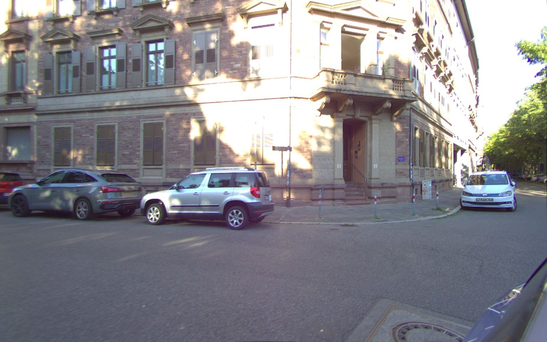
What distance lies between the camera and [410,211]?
10.7 metres

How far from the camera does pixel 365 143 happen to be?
44.6 ft

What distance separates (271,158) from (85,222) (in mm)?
7088

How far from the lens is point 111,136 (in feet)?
47.3

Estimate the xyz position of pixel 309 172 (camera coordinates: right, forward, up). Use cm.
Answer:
(175, 1239, -19)

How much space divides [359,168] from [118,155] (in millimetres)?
12150

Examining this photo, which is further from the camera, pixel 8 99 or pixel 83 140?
pixel 8 99

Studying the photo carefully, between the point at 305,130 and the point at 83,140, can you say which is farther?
the point at 83,140

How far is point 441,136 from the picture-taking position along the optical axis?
64.8 ft

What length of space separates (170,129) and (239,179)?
732 cm

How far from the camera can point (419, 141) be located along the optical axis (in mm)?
15580

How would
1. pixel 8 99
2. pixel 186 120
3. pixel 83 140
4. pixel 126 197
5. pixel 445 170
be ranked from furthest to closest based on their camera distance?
1. pixel 445 170
2. pixel 8 99
3. pixel 83 140
4. pixel 186 120
5. pixel 126 197

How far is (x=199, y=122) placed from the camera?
1324 cm

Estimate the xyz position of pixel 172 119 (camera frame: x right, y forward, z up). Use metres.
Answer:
(-4.67, 13.61, 2.24)

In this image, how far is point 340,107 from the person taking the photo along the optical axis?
12430 millimetres

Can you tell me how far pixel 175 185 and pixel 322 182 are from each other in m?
6.59

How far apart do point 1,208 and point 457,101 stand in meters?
32.6

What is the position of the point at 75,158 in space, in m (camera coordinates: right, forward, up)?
(-10.31, 15.02, 0.46)

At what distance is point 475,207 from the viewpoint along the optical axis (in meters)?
12.4

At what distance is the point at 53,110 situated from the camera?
15.2 m

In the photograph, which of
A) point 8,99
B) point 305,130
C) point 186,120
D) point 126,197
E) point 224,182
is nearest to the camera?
point 224,182

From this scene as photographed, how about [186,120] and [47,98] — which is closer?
[186,120]

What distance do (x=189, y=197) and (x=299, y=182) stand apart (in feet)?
18.1
